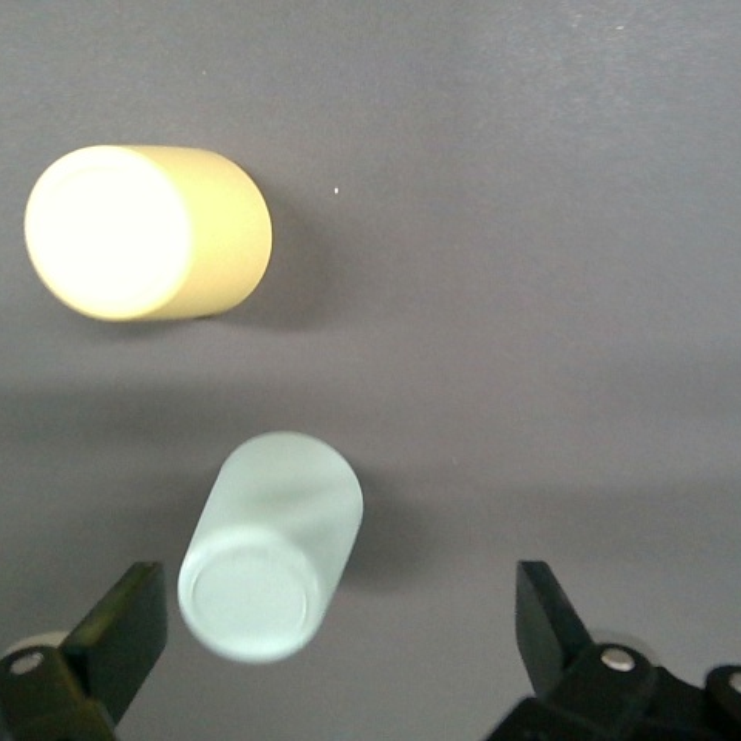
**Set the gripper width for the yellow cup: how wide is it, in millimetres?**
56

